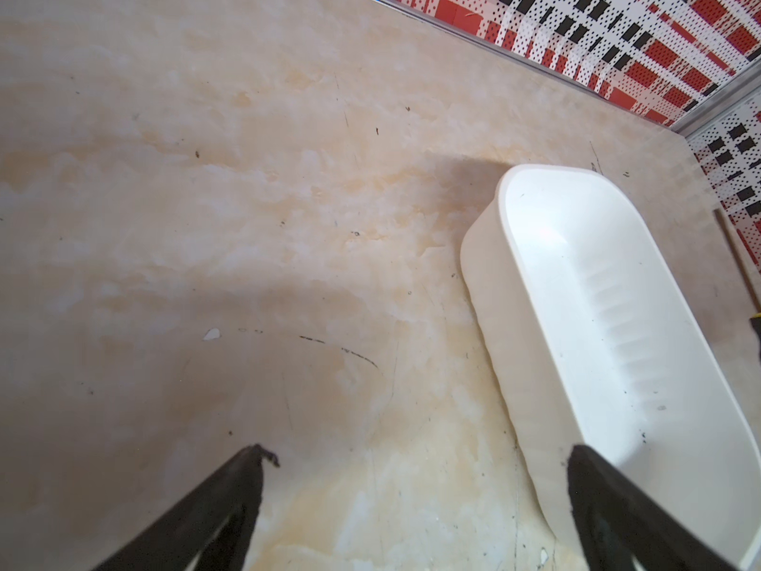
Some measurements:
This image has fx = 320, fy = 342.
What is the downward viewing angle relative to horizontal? 59°
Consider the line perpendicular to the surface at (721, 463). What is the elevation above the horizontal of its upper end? 11°
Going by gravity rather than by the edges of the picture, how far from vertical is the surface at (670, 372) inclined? 9°
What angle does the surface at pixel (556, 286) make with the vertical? 89°
